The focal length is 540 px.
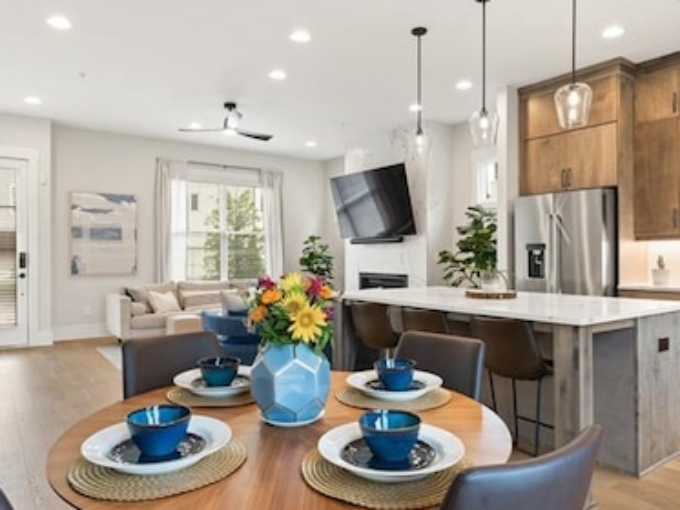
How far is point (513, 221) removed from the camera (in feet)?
17.4

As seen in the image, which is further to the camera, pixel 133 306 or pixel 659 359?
pixel 133 306

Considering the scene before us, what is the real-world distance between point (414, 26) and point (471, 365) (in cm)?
283

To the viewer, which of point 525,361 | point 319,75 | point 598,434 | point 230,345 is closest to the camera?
point 598,434

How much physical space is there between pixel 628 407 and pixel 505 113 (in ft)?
10.9

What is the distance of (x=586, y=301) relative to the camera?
10.4 feet

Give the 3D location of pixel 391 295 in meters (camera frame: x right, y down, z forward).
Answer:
(0.34, 0.27, 3.60)

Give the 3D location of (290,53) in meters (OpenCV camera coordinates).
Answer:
(-0.40, -1.65, 4.44)

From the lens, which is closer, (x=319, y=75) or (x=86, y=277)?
(x=319, y=75)

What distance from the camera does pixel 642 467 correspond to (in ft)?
9.07

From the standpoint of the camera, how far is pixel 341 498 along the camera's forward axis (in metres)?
0.95

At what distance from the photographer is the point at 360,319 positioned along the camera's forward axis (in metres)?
3.58

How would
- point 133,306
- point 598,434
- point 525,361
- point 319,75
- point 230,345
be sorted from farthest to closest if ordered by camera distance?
point 133,306 → point 319,75 → point 230,345 → point 525,361 → point 598,434

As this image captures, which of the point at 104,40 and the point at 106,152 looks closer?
the point at 104,40

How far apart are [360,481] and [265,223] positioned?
7769 millimetres

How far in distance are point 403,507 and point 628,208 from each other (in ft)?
14.9

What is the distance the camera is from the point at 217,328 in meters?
4.14

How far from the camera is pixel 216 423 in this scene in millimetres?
1287

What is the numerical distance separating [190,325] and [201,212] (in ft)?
8.06

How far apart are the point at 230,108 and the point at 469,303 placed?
3.95m

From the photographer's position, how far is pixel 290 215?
8.92 metres

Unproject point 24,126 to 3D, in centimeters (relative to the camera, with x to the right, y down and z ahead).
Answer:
(-376, -153, 647)

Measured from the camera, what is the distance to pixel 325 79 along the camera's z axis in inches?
200
